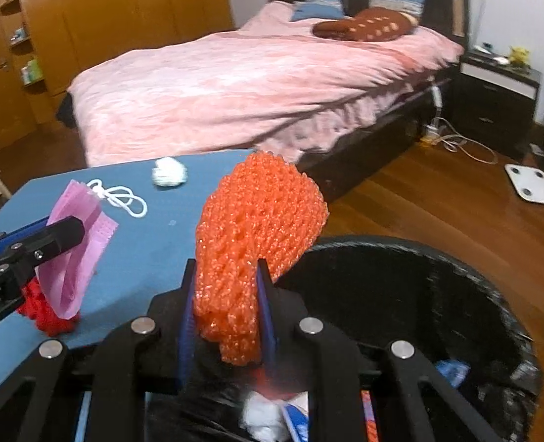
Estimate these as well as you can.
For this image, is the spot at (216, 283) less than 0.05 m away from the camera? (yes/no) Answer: no
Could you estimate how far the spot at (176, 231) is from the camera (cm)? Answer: Looks like 39.9 cm.
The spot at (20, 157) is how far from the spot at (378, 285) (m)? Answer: Close to 3.155 m.
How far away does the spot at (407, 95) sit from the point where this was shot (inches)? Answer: Around 48.0 in.
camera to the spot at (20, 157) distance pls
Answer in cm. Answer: Around 212.3 cm.
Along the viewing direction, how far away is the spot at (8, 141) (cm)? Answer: It's about 247.8 cm away.
